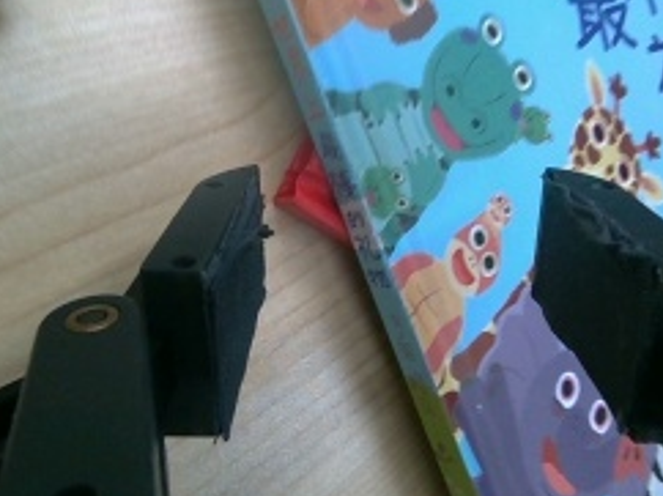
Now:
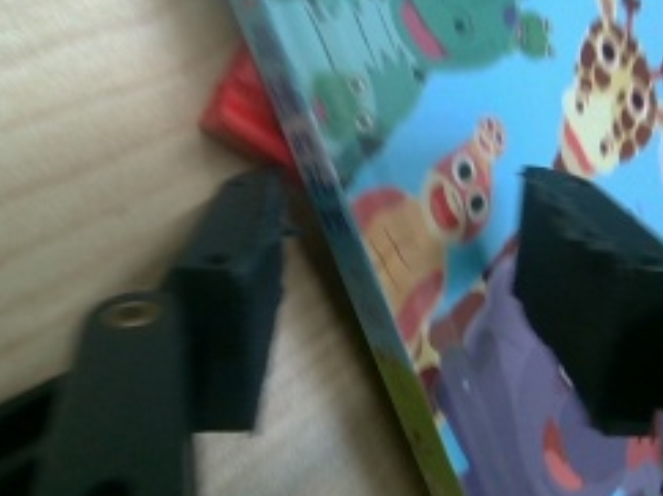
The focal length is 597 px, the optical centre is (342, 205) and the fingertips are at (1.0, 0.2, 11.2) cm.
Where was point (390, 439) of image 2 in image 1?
[417, 451]
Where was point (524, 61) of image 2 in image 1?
[528, 147]
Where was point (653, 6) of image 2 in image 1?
[638, 91]
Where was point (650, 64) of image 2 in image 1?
[635, 140]
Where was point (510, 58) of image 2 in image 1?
[517, 145]
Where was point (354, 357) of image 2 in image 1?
[393, 387]
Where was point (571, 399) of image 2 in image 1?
[569, 419]
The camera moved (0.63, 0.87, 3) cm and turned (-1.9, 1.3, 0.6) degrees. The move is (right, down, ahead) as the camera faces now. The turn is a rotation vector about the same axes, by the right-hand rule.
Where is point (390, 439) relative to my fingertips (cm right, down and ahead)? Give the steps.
In image 1: (417, 451)
Lens distortion: small
Without the rotation = (417, 451) rotated by (1.9, -1.3, -0.6) degrees = (405, 427)
Shift in x = 405 − 390 = 15 px
Pixels from centre = 405 − 342 = 63 px
Depth = (focal length × move right − pixels from centre × move ahead) ÷ shift = (597 × 0.63 − 63 × 3) ÷ 15 = (376.11 − 189) ÷ 15 = 187.11 ÷ 15 = 12.5 cm
Right of the camera = (x − centre x) × depth ÷ focal length = (390 − 342) × 12.5 ÷ 597 = 1.0 cm
Down from the camera = (y − centre y) × depth ÷ focal length = (439 − 205) × 12.5 ÷ 597 = 4.9 cm
Offset = (right, down, depth) − fingertips = (1.0, 4.9, 12.5) − (1.0, 0.2, 11.2) = (0.0, 4.7, 1.3) cm
Between the fingers? no
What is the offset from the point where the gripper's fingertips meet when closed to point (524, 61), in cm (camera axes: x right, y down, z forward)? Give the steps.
In image 1: (528, 147)
Lens distortion: small
Without the rotation = (528, 147) rotated by (1.9, -1.3, -0.6) degrees = (513, 126)
Shift in y = 126 − 61 = 65 px
Pixels from centre = 126 − 205 = -79 px
Depth = (focal length × move down − pixels from centre × move ahead) ÷ shift = (597 × 0.87 − (-79) × 3) ÷ 65 = (519.39 − (-237)) ÷ 65 = 756.39 ÷ 65 = 11.6 cm
Right of the camera = (x − centre x) × depth ÷ focal length = (524 − 342) × 11.6 ÷ 597 = 3.5 cm
Down from the camera = (y − centre y) × depth ÷ focal length = (61 − 205) × 11.6 ÷ 597 = -2.8 cm
Offset = (right, down, depth) − fingertips = (3.5, -2.8, 11.6) − (1.0, 0.2, 11.2) = (2.5, -3.0, 0.4) cm
Between the fingers? no
